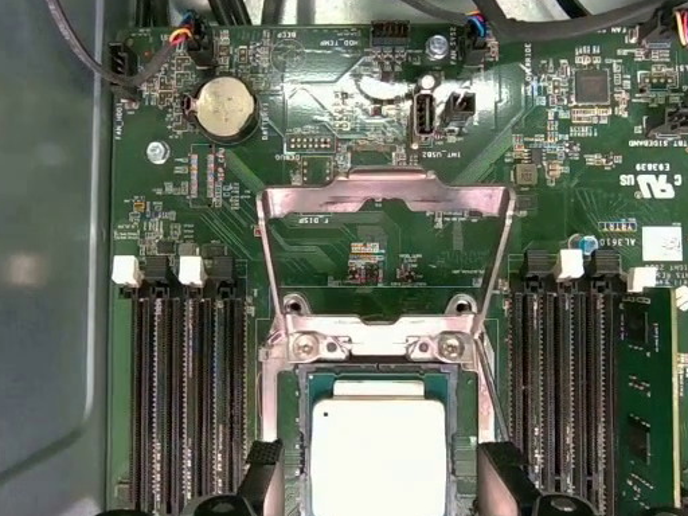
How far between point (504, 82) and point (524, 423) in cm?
11.3

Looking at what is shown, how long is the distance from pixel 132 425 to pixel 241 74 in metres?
0.123

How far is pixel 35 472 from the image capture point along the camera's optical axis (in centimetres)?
14.4

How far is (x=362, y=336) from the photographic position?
6.66 inches

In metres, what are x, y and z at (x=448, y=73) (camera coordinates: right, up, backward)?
(0.035, 0.063, -0.178)

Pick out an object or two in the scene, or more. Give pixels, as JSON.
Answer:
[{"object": "cpu cover", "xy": [383, 195]}]

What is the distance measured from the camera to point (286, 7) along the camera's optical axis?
19.7cm

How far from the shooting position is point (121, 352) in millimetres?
177

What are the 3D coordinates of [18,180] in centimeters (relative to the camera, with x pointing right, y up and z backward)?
(-8.4, 2.0, -13.7)

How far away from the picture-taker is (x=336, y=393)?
169mm

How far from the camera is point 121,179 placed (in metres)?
0.181

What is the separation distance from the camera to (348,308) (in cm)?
17.7

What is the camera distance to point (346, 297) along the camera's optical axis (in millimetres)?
177

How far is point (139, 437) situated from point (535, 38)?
184mm

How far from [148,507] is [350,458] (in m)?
0.069
